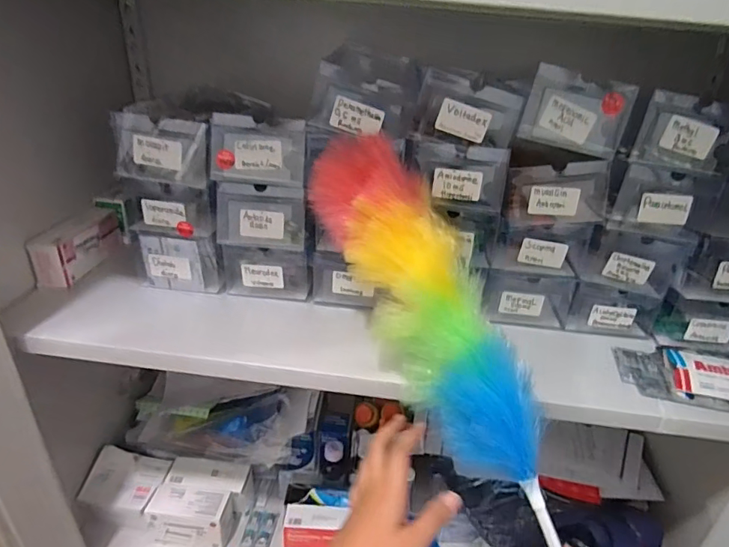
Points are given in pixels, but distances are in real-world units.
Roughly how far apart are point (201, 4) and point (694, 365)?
808 mm

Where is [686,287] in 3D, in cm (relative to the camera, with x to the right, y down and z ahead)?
(35.4, 1.5, 50.0)

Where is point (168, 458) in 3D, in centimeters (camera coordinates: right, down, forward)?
(-29.7, 28.1, 73.2)

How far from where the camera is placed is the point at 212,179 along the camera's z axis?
1.684ft

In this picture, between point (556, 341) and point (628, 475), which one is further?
point (628, 475)

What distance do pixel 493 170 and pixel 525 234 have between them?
0.080 metres

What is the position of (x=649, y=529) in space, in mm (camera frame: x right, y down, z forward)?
(375, 337, 601)

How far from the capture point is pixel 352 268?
0.467 metres

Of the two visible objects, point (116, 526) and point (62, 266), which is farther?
point (116, 526)

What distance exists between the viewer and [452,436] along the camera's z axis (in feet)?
1.394

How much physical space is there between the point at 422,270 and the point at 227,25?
56.5 centimetres

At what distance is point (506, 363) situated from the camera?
16.26 inches

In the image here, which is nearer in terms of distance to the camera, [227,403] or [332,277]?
[332,277]

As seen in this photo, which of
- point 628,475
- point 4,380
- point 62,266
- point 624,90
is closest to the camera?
point 624,90

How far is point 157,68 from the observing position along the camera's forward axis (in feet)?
2.369

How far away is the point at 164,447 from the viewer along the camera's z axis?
735 mm

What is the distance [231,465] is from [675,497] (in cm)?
62.7

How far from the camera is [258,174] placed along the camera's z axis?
504 mm

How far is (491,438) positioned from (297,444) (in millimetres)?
428

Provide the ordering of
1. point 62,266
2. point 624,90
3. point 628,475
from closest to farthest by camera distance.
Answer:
point 624,90
point 62,266
point 628,475

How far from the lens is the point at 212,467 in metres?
0.710

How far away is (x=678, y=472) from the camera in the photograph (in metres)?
0.615

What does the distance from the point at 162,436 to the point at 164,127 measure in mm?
477
